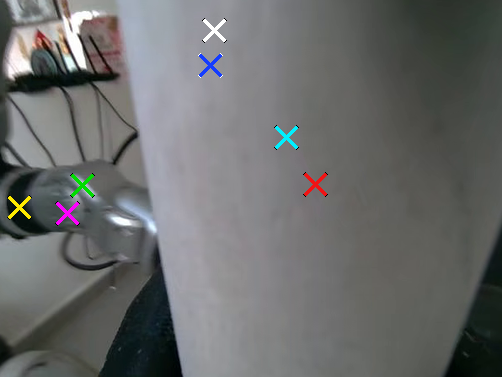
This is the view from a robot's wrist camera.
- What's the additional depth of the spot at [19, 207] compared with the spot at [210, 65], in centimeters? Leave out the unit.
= 25
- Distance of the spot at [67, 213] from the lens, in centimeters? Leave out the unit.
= 29
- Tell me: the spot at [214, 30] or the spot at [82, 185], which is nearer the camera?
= spot at [214, 30]
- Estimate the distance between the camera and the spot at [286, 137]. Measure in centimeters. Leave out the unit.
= 5
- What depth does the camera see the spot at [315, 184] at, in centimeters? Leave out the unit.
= 5
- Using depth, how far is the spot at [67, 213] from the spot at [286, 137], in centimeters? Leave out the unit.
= 29
